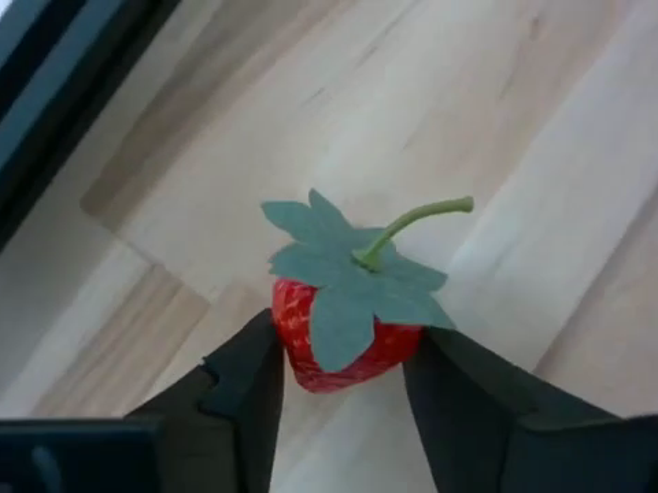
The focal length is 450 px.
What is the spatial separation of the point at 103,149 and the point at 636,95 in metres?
0.152

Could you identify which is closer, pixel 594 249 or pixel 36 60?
pixel 36 60

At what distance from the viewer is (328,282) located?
0.090 metres

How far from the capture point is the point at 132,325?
4.78 inches

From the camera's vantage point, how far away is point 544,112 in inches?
5.08

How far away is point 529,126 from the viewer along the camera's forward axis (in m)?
0.129

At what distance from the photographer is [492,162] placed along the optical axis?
128 millimetres

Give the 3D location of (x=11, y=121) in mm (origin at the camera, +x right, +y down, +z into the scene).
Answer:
(-80, -32, 106)

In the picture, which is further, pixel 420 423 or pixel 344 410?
pixel 344 410

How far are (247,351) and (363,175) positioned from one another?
65 mm

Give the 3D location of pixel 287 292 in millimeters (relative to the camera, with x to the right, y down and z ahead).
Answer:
(-9, 10, 92)

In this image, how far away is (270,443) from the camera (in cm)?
8.4

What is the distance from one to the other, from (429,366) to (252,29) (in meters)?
0.100

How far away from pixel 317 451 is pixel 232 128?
0.095m

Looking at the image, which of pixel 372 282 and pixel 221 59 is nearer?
pixel 372 282

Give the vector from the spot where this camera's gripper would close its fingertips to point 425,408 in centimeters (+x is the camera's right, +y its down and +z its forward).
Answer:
(1.6, 1.2, -2.2)

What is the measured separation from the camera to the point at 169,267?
122 mm

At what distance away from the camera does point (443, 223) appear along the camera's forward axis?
0.419 feet

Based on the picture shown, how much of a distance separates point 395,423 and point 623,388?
0.067 metres

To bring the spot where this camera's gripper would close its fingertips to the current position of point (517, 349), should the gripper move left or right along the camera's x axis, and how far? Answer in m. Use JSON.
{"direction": "right", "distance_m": 0.051}

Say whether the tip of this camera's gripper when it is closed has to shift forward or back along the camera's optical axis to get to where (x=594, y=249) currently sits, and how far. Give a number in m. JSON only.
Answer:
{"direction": "forward", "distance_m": 0.021}

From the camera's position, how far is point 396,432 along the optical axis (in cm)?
12.8

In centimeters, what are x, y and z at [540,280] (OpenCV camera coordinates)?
(6.0, 1.0, 13.0)

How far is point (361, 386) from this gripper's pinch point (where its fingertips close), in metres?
0.027

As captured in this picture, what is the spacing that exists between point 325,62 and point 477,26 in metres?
0.044
